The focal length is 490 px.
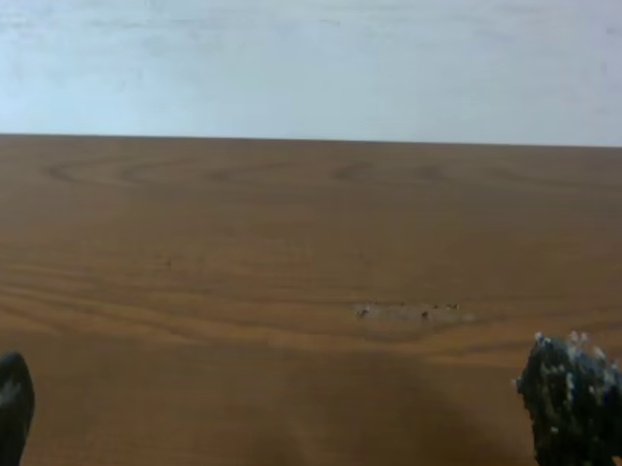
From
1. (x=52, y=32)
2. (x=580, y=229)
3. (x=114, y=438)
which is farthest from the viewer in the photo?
(x=52, y=32)

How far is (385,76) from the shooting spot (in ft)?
1.860

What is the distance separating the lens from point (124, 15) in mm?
540

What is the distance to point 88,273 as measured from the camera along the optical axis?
0.386 m

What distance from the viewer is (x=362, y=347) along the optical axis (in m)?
0.331

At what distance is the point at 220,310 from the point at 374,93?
1.127 feet

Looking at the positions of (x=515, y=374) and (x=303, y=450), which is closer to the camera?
(x=303, y=450)

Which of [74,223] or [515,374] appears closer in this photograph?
[515,374]

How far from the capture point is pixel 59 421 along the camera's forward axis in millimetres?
273

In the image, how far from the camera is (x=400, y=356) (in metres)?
0.326

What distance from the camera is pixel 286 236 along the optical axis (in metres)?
0.435

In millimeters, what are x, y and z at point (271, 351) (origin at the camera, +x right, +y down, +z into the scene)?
(-26, 78, 325)

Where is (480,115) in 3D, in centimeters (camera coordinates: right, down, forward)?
(19.6, -13.7, 58.8)

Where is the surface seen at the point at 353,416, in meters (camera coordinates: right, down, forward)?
(0.023, 0.105, 0.286)

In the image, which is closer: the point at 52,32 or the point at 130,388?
the point at 130,388

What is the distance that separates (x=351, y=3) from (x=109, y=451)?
479 millimetres

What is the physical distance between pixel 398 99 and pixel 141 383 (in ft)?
1.410

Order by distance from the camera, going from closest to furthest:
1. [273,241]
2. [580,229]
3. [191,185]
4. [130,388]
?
[130,388]
[273,241]
[580,229]
[191,185]

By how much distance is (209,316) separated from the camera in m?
0.350

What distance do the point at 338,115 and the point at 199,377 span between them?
1.263ft

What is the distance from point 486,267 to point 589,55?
0.305 meters

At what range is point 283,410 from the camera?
0.288m

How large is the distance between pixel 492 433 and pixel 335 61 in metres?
0.420
